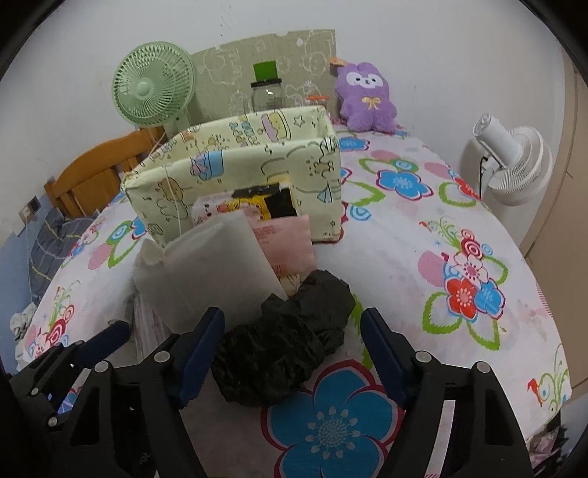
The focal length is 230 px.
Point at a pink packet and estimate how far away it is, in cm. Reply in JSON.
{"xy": [284, 241], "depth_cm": 14.8}
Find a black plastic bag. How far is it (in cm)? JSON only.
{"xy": [264, 359], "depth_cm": 10.9}
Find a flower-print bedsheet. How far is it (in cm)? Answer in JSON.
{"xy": [421, 251], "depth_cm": 18.5}
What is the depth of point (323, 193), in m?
0.17
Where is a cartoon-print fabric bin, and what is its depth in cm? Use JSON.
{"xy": [293, 145], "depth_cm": 14.1}
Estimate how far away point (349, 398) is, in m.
0.11
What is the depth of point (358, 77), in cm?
40.5
